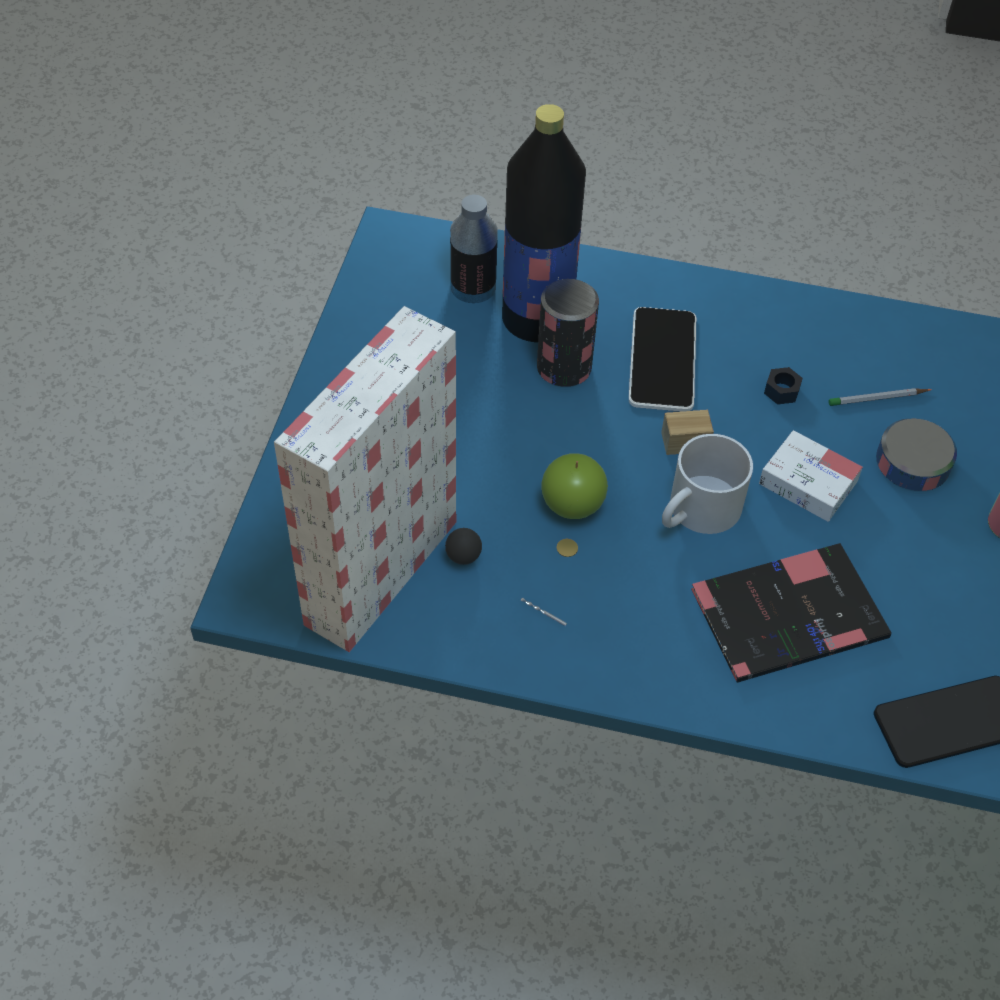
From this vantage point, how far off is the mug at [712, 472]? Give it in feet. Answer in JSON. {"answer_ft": 5.4}
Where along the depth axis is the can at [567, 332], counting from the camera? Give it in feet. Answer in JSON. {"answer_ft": 5.4}
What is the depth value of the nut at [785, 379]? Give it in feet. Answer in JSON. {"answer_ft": 5.7}
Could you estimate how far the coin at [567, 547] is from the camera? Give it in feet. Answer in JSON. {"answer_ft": 5.2}
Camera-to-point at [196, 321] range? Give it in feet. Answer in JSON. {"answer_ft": 9.3}
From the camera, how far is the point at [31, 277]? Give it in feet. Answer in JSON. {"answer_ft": 9.5}
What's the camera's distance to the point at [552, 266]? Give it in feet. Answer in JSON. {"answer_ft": 5.5}
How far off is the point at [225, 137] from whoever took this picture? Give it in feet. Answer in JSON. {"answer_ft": 10.4}
